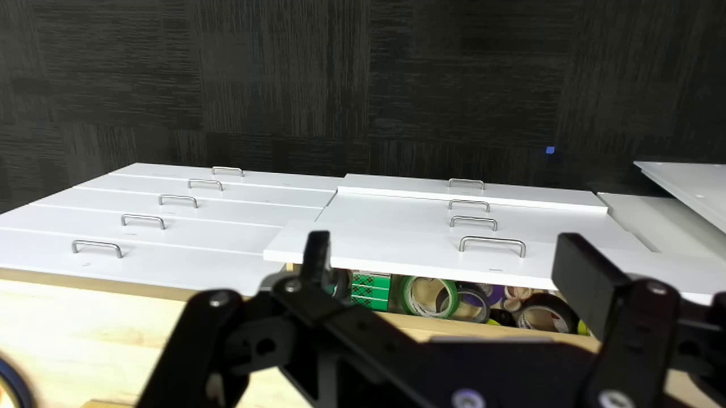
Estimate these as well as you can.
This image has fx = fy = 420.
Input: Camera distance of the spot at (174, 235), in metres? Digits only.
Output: 0.953
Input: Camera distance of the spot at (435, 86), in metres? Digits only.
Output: 1.352
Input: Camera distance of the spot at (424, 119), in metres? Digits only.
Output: 1.394
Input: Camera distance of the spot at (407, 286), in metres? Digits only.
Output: 0.752
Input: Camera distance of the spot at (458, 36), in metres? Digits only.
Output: 1.288
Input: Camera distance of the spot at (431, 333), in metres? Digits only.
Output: 0.655
